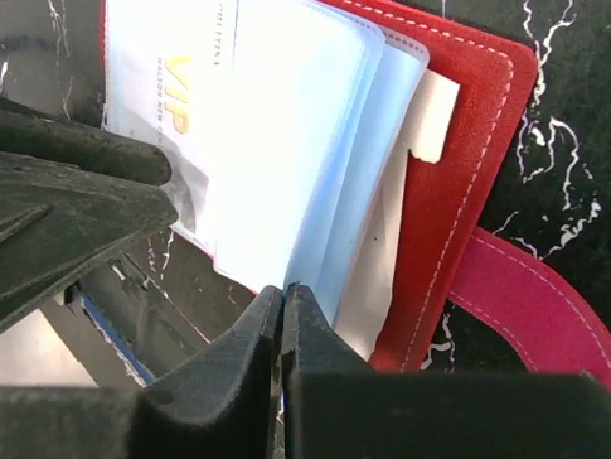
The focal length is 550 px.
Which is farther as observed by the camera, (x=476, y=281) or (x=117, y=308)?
(x=117, y=308)

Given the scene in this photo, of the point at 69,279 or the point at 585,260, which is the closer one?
the point at 585,260

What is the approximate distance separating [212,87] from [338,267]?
67 millimetres

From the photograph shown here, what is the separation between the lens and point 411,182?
0.441 feet

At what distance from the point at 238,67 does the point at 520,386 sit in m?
0.138

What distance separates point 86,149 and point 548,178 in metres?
0.135

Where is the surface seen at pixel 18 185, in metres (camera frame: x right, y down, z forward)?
(-0.077, -0.012, 0.146)

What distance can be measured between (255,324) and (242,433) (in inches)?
1.59

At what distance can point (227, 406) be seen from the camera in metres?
0.064

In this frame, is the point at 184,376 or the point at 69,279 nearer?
the point at 184,376

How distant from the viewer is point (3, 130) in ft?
0.537

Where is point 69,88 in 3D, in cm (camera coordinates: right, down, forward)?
(-10.8, -6.4, 25.0)

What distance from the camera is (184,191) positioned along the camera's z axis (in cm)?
19.0

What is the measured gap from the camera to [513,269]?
122 millimetres

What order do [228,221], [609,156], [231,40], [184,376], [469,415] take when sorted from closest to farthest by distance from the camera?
[469,415] → [184,376] → [609,156] → [231,40] → [228,221]

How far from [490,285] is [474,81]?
0.153 ft

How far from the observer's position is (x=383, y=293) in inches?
5.87

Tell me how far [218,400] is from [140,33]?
14.7 cm

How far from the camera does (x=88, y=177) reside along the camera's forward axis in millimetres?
153

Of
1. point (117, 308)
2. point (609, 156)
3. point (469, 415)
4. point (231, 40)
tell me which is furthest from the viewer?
point (117, 308)

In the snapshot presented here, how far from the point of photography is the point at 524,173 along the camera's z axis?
4.60 inches

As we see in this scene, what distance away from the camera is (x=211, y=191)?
0.179 m

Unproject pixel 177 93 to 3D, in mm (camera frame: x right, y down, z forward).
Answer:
(-42, -44, 178)
